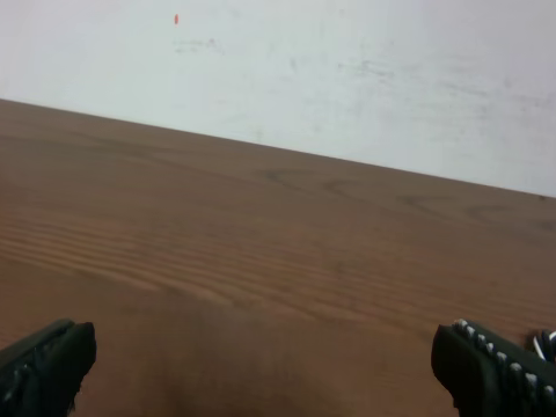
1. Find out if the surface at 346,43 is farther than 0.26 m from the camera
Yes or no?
yes
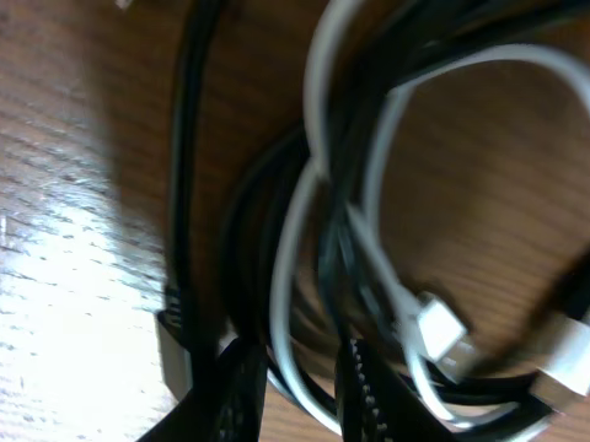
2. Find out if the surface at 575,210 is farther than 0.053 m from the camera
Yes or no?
yes
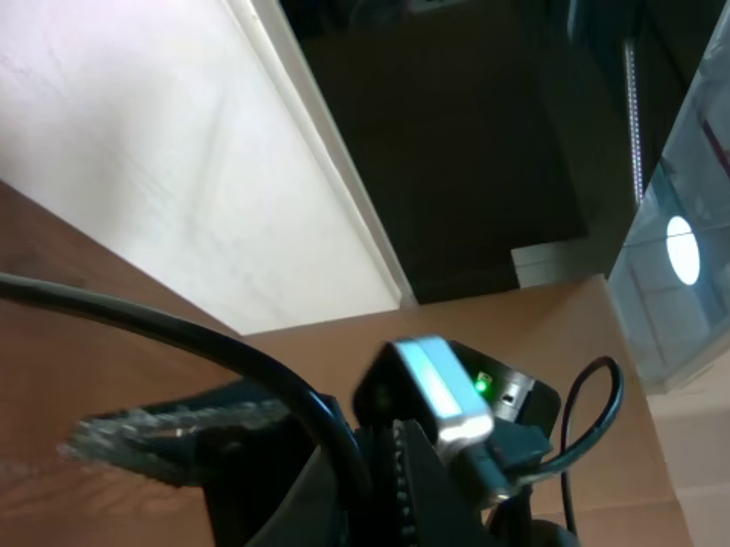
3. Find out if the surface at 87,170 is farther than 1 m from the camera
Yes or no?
no
